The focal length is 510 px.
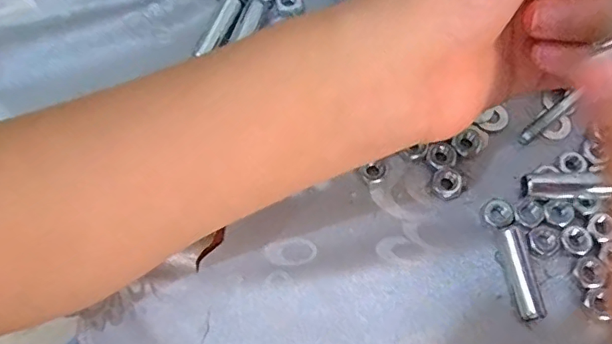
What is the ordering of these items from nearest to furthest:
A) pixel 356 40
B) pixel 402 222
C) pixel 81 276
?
1. pixel 356 40
2. pixel 81 276
3. pixel 402 222

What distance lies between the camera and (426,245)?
22.0 cm

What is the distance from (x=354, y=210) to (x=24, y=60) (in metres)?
0.182

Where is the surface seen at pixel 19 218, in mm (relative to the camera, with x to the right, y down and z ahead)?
(-97, 16, 178)

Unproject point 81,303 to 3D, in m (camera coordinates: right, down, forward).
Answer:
(-0.090, 0.053, 0.206)

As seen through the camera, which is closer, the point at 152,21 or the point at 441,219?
the point at 441,219

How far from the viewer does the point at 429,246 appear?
0.220 m

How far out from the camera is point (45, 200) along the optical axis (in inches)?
6.91

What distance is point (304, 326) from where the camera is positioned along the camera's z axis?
208mm

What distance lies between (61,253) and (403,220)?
0.137 meters

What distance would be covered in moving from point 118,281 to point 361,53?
130mm

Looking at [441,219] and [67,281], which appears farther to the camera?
[441,219]

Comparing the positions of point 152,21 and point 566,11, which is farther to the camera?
point 152,21

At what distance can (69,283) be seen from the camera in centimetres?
19.1

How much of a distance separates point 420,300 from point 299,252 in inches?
2.21

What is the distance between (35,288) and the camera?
0.189 metres

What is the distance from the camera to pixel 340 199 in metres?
0.230

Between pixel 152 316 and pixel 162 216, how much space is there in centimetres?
6.5

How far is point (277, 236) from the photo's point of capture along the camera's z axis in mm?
225

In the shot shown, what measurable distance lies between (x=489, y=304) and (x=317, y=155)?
4.15 inches

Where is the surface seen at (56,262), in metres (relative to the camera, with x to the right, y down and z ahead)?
(-0.088, 0.033, 0.183)

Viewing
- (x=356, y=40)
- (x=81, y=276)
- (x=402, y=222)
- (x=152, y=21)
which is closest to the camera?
(x=356, y=40)

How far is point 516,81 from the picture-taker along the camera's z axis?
0.191m
